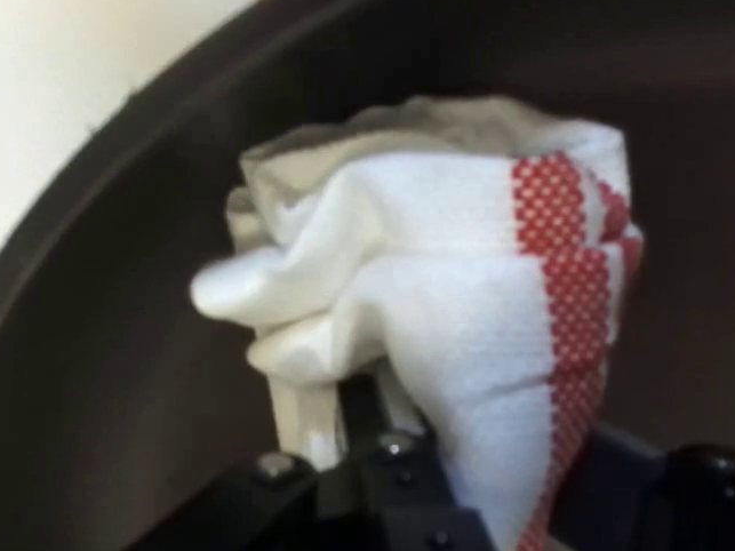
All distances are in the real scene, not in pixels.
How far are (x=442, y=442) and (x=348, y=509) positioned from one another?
0.072ft

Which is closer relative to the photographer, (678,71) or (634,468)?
(634,468)

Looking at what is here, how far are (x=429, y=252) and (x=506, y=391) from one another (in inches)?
0.97

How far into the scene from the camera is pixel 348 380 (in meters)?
0.149

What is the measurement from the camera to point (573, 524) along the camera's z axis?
0.131m

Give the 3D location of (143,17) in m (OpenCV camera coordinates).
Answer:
(-0.046, -0.053, 0.172)

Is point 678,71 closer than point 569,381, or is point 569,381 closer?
point 569,381

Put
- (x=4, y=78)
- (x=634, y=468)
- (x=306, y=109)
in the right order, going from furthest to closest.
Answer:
(x=4, y=78)
(x=306, y=109)
(x=634, y=468)

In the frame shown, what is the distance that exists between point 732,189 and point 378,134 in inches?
3.26

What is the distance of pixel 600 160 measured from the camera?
0.461 ft

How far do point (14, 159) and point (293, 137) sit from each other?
0.073 m

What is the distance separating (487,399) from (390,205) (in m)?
0.034

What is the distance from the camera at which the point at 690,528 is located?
106mm

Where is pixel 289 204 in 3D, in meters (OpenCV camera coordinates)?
(-0.013, -0.012, 0.143)

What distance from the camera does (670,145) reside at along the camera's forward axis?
0.179m

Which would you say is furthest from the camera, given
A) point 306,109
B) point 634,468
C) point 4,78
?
point 4,78

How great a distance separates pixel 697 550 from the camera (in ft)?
0.332

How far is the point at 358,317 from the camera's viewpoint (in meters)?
0.138

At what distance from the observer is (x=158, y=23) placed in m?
0.173

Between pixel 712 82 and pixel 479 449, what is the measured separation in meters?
0.092

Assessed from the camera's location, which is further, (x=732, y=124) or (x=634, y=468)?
(x=732, y=124)

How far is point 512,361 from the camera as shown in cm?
13.0

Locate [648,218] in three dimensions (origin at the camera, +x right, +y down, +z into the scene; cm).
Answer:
(5.9, -1.2, 18.6)
